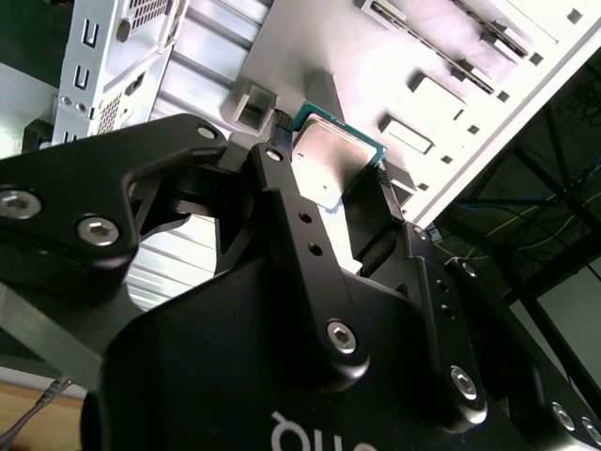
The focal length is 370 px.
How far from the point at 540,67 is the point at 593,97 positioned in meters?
1.18

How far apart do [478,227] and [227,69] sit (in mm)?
1416

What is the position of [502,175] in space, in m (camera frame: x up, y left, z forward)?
(0.177, -0.742, 1.343)

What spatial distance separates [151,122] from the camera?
0.333ft

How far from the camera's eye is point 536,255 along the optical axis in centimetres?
161.7

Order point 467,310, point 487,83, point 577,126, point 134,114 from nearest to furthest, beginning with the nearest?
point 467,310
point 487,83
point 134,114
point 577,126

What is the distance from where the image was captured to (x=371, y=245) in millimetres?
138

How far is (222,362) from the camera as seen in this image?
6.1cm

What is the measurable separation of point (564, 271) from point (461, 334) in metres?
1.43

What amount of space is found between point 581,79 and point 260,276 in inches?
59.33

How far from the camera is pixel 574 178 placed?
4.595ft

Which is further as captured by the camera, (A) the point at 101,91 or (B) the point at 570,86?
(B) the point at 570,86

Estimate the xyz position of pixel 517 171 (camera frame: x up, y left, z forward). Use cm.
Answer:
(19.1, -79.4, 133.7)

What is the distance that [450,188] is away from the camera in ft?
1.41

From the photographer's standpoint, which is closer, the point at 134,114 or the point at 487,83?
the point at 487,83

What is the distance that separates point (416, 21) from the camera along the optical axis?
1.032 ft

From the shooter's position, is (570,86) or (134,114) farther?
(570,86)

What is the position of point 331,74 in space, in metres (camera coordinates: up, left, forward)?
(0.136, -0.029, 0.337)

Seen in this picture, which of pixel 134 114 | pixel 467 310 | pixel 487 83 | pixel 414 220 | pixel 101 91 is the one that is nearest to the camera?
pixel 467 310

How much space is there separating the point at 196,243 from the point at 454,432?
0.43 meters

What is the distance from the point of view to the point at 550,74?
1.153 feet

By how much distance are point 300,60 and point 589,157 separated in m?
1.47

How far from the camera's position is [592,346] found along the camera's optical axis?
1136 millimetres
